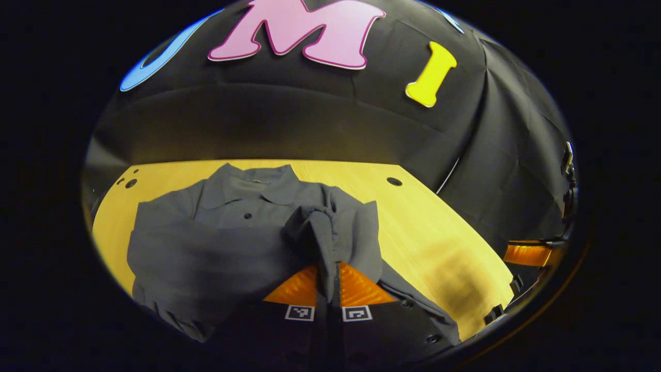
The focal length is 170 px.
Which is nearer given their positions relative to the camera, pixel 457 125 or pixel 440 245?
pixel 440 245

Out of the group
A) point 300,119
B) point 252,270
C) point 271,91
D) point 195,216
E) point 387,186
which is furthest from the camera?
point 387,186

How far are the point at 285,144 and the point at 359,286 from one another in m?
0.41

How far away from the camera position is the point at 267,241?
212mm

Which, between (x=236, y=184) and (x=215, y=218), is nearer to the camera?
(x=215, y=218)

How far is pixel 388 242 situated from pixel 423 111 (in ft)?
1.51

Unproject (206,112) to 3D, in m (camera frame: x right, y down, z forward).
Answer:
(-0.294, -0.208, 0.272)

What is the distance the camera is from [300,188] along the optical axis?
0.35 metres

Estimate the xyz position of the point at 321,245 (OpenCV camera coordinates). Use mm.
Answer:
(-7, 51, 125)

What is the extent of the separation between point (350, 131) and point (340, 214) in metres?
0.28

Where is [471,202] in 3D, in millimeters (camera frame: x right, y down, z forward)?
(667, 72, 566)

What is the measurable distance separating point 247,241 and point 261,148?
0.30m

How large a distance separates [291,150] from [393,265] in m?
0.40

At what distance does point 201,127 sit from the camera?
0.974ft

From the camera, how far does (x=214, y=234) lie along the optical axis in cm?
20.0

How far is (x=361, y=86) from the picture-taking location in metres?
0.32

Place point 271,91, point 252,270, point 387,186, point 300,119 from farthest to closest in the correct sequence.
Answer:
point 387,186, point 300,119, point 271,91, point 252,270

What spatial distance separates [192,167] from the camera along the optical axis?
0.35 metres

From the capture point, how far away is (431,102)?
38.6 centimetres

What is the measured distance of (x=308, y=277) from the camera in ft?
0.36

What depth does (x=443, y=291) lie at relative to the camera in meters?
0.19

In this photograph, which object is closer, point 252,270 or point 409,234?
point 252,270

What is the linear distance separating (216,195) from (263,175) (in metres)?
0.12
